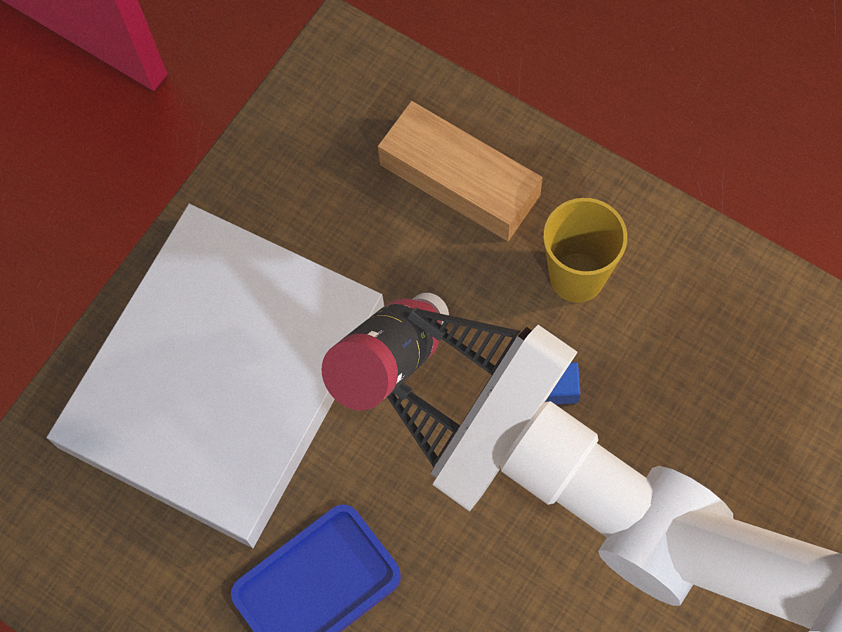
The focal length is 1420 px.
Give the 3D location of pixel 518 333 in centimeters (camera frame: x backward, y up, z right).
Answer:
(-90.5, -1.1, 6.2)

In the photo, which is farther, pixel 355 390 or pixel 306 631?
pixel 306 631

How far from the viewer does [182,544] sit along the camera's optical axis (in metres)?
1.127

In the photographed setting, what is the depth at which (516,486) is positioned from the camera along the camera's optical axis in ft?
3.720

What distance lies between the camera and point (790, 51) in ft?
7.277

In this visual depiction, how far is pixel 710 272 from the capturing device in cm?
119.0

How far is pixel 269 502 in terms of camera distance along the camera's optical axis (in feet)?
3.623

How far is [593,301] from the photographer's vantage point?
1.185m

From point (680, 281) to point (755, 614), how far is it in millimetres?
279

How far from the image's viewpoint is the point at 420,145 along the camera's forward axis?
119.7 cm

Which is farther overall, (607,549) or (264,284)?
(264,284)

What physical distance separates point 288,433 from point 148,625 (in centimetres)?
18.4

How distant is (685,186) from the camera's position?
7.042ft

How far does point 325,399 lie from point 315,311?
0.241 ft

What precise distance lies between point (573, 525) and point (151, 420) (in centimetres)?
34.5

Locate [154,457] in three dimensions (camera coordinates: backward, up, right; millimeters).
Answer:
(-1115, -111, -209)

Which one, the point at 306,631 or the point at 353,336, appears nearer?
the point at 353,336

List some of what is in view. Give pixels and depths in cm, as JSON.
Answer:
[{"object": "block", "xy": [459, 170], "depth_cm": 118.8}, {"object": "cup", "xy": [583, 247], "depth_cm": 118.5}]
